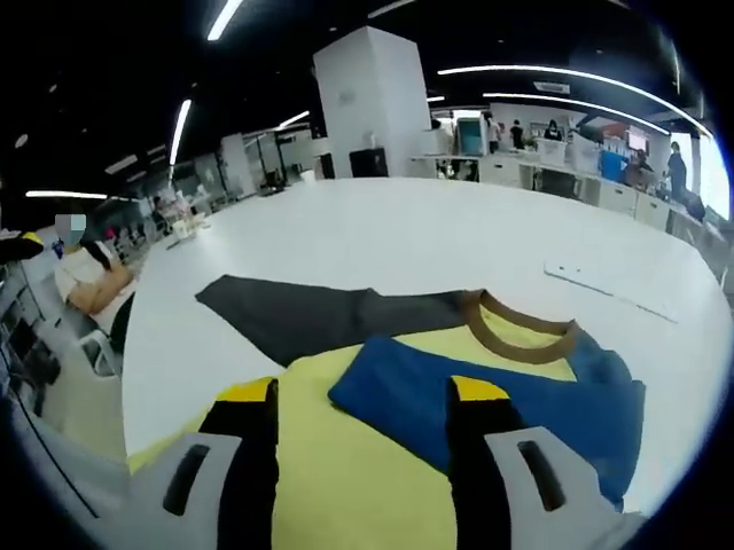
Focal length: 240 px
Input: Between the spot at (x=237, y=296) and the spot at (x=524, y=299), what's closest to the camera?
Output: The spot at (x=524, y=299)
Input: What's the distance from my viewpoint to the spot at (x=501, y=204)? In millimeters, please.
Output: 581 mm
Input: Find the distance between the spot at (x=381, y=431) and the camera. In millimeters, please.
Output: 156 mm
Input: Tell which is farther away: the spot at (x=560, y=234) or the spot at (x=436, y=204).
Output: The spot at (x=436, y=204)
Input: Give the depth of the spot at (x=528, y=143) relative to the camera. In millimeters, please.
Output: 4249 mm
Input: How far is the spot at (x=560, y=234) to the spot at (x=237, y=296)? In millimeters, please.
Output: 644 mm
